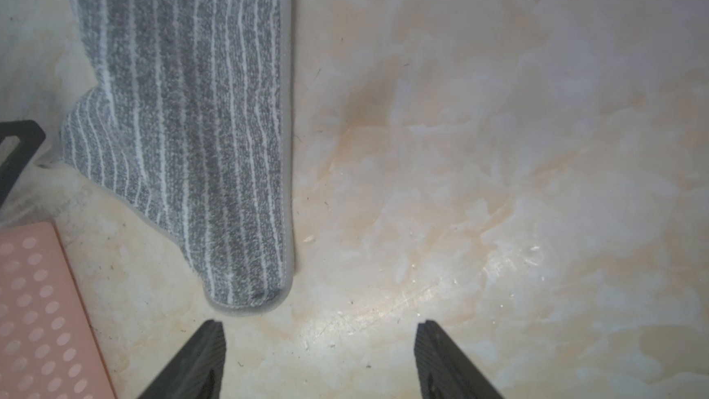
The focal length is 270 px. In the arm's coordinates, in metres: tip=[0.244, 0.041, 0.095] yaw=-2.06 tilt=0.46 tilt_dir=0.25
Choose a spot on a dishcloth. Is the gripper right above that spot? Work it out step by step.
Dishcloth: pixel (194, 100)
Spot straight below the gripper: (372, 234)
Error right in the image ≈ -0.112 m
Error up in the image ≈ 0.079 m
Image right, in the arm's axes = (cos(yaw), sin(yaw)) = (cos(-2.06), sin(-2.06)) = (-0.470, -0.883)
Image up, in the arm's axes = (-sin(yaw), cos(yaw)) = (0.883, -0.470)
Move = error right * image right + error up * image up = -0.112 * (-0.470, -0.883) + 0.079 * (0.883, -0.470) = (0.122, 0.062) m
New position = tip + move = (0.244, 0.041) + (0.122, 0.062) = (0.366, 0.103) m
Distance to move = sqrt(0.122^2 + 0.062^2) = 0.137 m
Lined up (within 0.02 m)? 0.137 >= 0.02, so no
